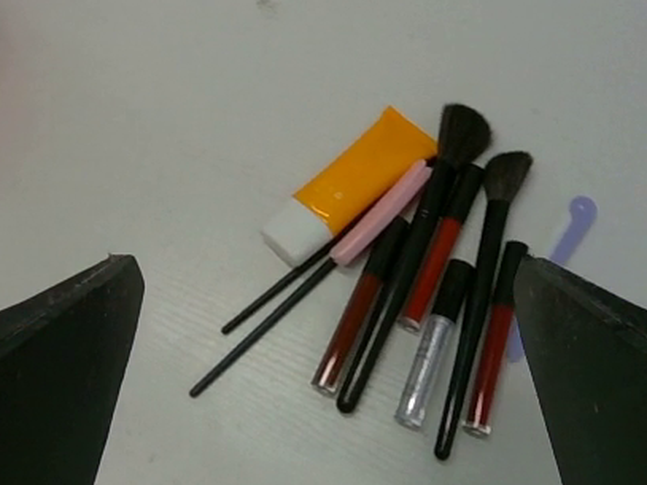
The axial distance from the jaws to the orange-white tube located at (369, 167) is 16.4 cm.
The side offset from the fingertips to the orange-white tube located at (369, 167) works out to 2.5 cm right.
